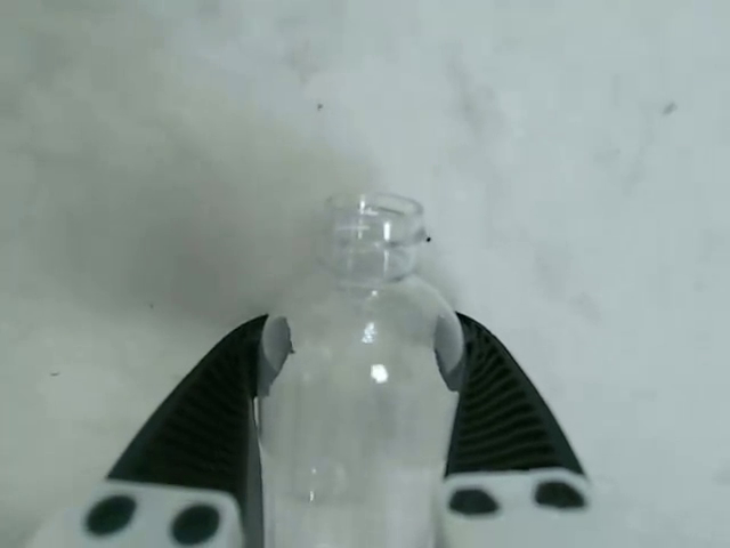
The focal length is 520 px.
deeper object, the spot at 57,468 vs the spot at 556,359: the spot at 57,468
the spot at 241,232 z distance from camera: 126 mm
the spot at 728,247 z-depth: 119 mm
sensor-to-spot at 99,523 distance: 73 mm
distance from camera to the spot at 479,531: 74 mm
sensor-to-spot at 662,437 distance: 146 mm
